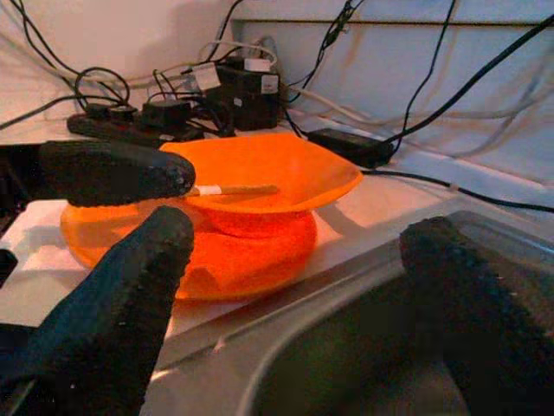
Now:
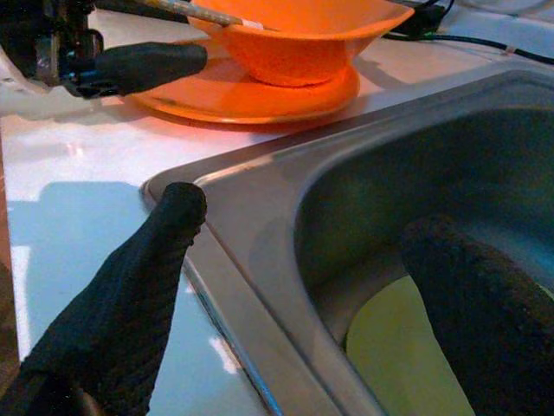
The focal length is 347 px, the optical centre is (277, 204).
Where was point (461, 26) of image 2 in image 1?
[409, 161]
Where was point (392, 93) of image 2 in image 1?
[349, 241]
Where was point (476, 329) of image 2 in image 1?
on the gripper
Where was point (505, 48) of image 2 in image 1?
[449, 185]
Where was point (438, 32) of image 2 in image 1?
[389, 165]
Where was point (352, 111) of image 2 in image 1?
[311, 268]
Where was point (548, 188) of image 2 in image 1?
hidden
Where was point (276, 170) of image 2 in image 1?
[229, 358]
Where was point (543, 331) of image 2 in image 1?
on the gripper
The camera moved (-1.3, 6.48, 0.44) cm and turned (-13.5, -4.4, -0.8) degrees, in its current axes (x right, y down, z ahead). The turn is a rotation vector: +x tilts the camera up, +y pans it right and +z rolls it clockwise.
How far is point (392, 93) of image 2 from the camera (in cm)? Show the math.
Match in image 1: (349, 241)
Lens distortion: small
Corrected for the turn = (349, 241) rotated by (13.5, 4.4, 0.8) degrees = (378, 160)
Shift in y = 160 - 93 = 67 px
Pixels from centre = 160 - 204 = -44 px
Depth = (focal length * move down - pixels from centre * move ahead) / shift = (347 * 6.48 - (-44) * 0.44) / 67 = (2248.56 - (-19.36)) / 67 = 2267.92 / 67 = 33.8 cm
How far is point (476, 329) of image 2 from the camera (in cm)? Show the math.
Match in image 1: it moves with the camera, so can't triangulate
Estimated depth ≈ 7.2 cm
